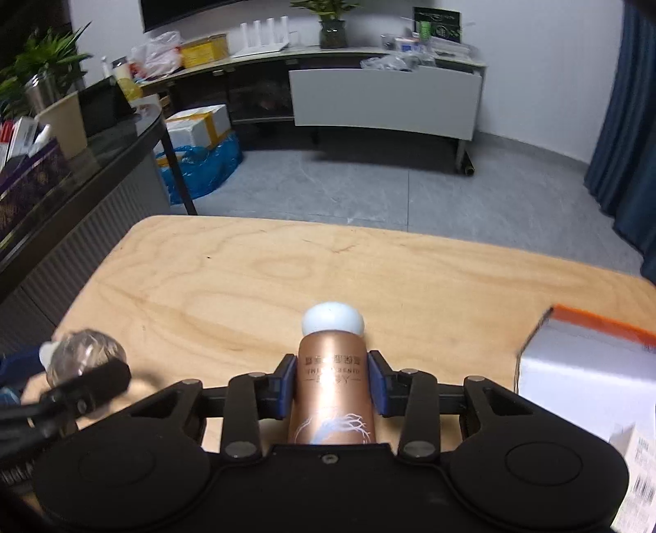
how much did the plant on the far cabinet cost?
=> Can't tell from a photo
how much deeper in the frame is the point at (x=421, y=201) than the copper-coloured tube located at (x=332, y=386)
=> 820 mm.
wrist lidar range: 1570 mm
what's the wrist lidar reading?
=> 1570 mm
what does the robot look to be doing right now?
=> Gripping or lining up on a bottle
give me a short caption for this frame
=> Gripper at a wooden table in a room
